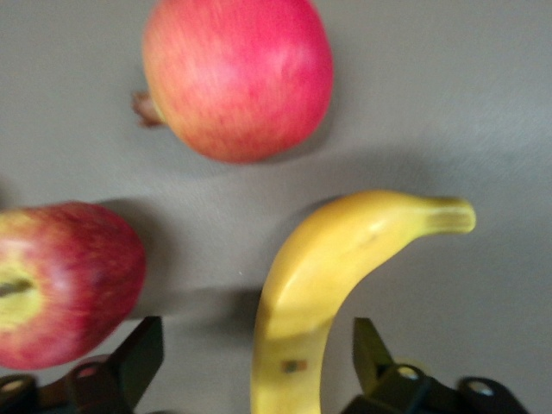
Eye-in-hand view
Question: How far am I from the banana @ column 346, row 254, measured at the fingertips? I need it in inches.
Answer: 2.4 inches

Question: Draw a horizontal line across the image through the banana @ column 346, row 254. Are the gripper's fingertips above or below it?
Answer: below

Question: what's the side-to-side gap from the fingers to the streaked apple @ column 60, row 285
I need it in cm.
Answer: left by 7.2 centimeters

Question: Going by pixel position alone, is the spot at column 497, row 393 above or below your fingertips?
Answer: below

